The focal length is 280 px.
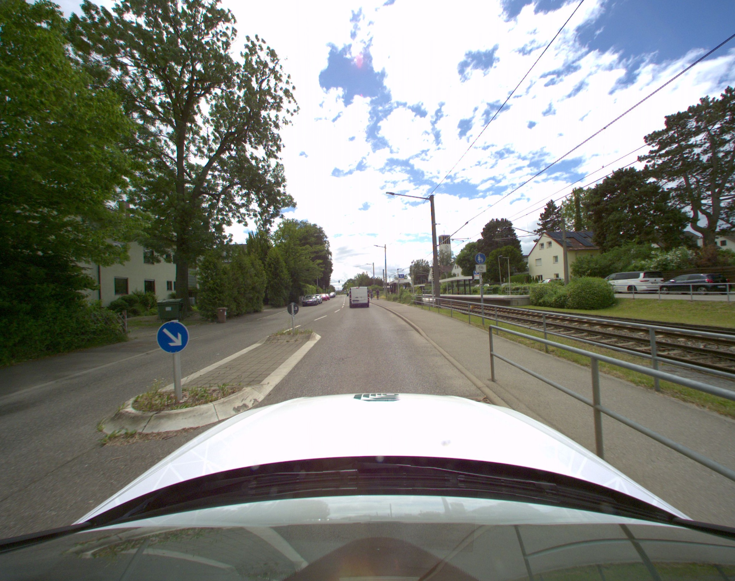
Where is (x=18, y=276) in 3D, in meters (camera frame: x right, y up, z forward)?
(-9.86, 0.34, 7.66)

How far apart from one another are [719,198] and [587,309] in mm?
31249

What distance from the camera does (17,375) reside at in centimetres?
630

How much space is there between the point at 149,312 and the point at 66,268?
1674 centimetres

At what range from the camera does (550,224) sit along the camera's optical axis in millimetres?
75050

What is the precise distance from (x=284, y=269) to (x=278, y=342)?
29.6 meters

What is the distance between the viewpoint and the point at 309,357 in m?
6.25

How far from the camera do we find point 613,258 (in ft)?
94.6

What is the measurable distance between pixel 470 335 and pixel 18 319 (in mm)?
12529

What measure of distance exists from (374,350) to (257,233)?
37411mm

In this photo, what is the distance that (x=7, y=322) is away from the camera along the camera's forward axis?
712 centimetres

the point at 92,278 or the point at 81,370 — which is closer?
the point at 81,370

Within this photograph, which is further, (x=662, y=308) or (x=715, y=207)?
(x=715, y=207)

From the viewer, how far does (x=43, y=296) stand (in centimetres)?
780

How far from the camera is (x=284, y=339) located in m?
8.71

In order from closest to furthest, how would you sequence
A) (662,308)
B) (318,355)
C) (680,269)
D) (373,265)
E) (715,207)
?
(318,355) → (662,308) → (680,269) → (715,207) → (373,265)

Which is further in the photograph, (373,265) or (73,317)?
(373,265)

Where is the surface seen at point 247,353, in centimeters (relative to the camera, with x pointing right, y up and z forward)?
(-321, -163, 706)

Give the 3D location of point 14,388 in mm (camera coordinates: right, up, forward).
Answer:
(-7265, -1989, 5577)

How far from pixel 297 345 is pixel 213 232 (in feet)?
56.5

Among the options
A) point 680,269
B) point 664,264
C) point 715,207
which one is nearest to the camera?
point 680,269

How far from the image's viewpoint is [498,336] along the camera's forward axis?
26.8ft

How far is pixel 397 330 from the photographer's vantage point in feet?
34.1
